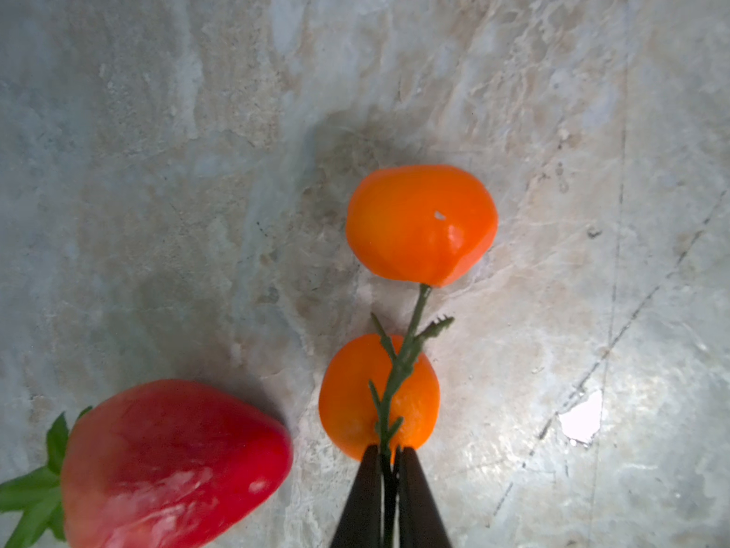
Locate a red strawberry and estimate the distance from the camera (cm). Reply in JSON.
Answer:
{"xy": [171, 467], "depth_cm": 10.5}

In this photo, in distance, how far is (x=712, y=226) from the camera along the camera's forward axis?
9.9 centimetres

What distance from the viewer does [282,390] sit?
138 mm

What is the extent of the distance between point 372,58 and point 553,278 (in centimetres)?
9.8

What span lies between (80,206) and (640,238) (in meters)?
0.220

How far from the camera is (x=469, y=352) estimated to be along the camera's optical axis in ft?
0.396

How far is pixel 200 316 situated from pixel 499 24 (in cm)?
15.4

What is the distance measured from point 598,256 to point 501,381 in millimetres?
56

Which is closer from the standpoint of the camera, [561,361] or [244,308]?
[561,361]

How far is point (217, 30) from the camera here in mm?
120

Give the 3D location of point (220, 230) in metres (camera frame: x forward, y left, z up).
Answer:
(0.132, 0.058, 0.016)

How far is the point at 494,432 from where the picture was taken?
0.406 feet

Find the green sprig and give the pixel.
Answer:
(399, 370)

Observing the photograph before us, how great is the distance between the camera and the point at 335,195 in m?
0.121

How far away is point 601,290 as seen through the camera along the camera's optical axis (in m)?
0.108

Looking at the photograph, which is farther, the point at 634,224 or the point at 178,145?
the point at 178,145

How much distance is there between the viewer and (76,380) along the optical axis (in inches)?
6.20

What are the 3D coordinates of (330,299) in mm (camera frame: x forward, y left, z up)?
(128, 14, -10)
